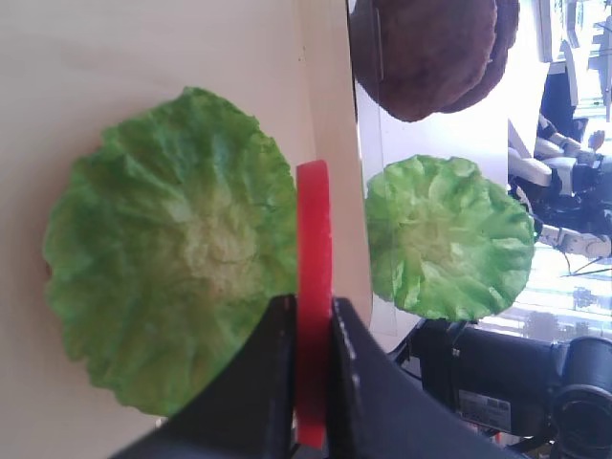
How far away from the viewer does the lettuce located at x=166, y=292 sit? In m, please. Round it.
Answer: 0.17
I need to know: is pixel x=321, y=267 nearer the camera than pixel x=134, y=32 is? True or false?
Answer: True.
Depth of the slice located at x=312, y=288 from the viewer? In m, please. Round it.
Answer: 0.11
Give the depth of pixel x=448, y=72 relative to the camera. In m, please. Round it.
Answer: 0.24
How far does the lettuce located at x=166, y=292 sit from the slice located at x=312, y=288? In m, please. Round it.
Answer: 0.08
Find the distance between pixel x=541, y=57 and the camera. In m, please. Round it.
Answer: 1.07
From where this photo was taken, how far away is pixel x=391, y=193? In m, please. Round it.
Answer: 0.32
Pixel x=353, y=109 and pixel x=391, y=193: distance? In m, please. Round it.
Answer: 0.08
